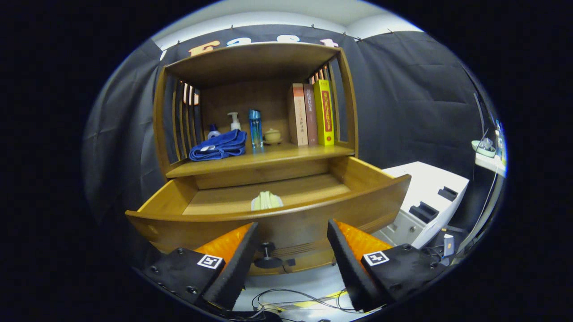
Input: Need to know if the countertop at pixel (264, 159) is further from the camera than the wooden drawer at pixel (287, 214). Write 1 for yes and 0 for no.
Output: 1
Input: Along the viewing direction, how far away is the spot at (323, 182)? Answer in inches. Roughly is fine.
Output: 18in
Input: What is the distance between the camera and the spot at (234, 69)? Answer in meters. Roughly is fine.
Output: 0.42m
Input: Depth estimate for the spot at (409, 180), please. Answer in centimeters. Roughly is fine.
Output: 20cm
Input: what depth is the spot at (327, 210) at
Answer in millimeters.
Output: 162mm
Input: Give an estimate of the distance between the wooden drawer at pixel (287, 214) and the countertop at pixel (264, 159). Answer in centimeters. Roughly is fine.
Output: 23cm
